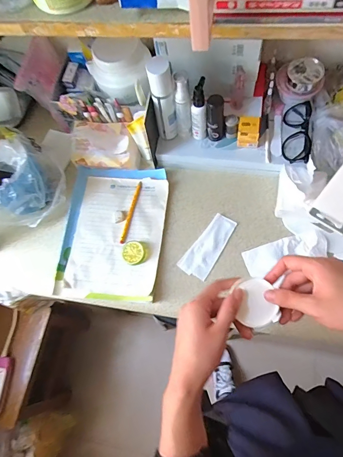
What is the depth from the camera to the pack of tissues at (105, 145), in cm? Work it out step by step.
Edges: (71, 150), (139, 152)
Physical size parallel to the image plane ~ 14.9 cm
Size in pixels = sqrt((139 - 71)**2 + (152 - 150)**2) = 68 px
Focal length ~ 330 px
Depth = focal length * physical size / size in pixels = 330 * 14.9 / 68 = 72.3 cm
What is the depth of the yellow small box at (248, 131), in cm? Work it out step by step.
Edges: (248, 116), (248, 147)
Physical size parallel to the image plane ~ 6.3 cm
Size in pixels = 147 - 116 = 31 px
Depth = focal length * physical size / size in pixels = 330 * 6.3 / 31 = 67.1 cm
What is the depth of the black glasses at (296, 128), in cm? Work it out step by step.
Edges: (296, 103), (296, 162)
Physical size parallel to the image plane ~ 12.0 cm
Size in pixels = 162 - 103 = 59 px
Depth = focal length * physical size / size in pixels = 330 * 12.0 / 59 = 67.1 cm
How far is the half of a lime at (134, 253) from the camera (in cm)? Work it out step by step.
Edges: (121, 253), (148, 253)
Physical size parallel to the image plane ~ 5.3 cm
Size in pixels = 148 - 121 = 27 px
Depth = focal length * physical size / size in pixels = 330 * 5.3 / 27 = 64.8 cm
